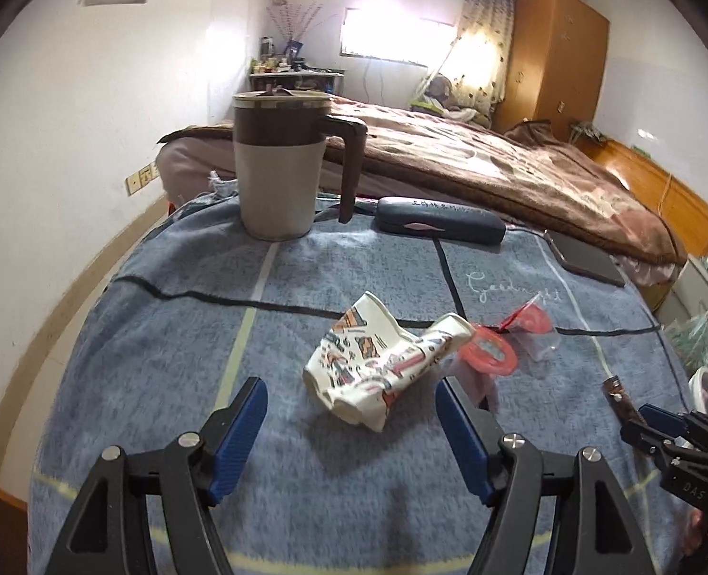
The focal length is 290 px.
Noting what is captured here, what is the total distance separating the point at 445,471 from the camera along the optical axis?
0.418 ft

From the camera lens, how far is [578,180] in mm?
1097

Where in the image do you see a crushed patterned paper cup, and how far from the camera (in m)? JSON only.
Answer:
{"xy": [378, 362], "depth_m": 0.137}

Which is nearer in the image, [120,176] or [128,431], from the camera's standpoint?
[128,431]

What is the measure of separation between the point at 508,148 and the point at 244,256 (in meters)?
1.628

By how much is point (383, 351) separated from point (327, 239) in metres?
0.133

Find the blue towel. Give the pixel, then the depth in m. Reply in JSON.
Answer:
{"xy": [164, 338], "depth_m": 0.159}

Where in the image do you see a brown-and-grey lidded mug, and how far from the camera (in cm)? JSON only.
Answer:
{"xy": [278, 162], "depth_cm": 21.4}

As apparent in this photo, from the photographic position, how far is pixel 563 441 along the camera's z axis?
0.139 m

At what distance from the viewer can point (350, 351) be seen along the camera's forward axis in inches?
6.16

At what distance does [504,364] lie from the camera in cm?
15.0

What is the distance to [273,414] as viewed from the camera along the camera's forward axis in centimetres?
14.2

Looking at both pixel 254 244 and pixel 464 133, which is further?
pixel 464 133

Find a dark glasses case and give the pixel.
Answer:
(440, 219)

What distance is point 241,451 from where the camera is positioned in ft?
0.257

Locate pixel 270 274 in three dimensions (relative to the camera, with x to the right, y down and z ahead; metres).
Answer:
(-0.065, -0.011, 0.223)

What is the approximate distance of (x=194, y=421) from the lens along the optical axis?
12.8 cm

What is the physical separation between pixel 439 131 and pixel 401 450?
1.411m

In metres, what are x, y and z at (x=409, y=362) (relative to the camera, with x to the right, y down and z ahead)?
(0.026, 0.035, 0.132)

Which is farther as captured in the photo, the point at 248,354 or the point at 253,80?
the point at 253,80

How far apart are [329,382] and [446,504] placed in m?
0.090
